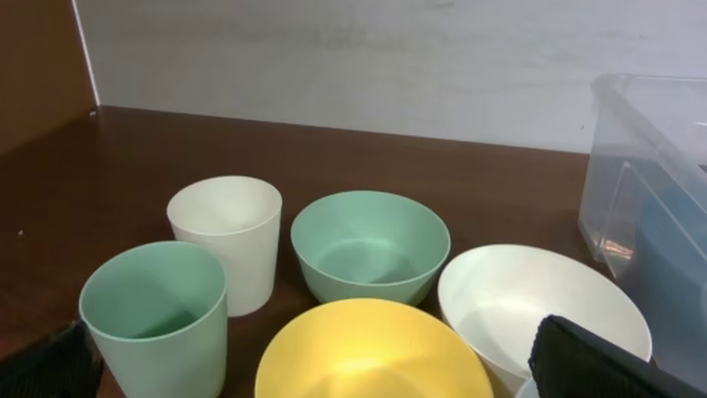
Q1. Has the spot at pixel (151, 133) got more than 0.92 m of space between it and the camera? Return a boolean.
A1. false

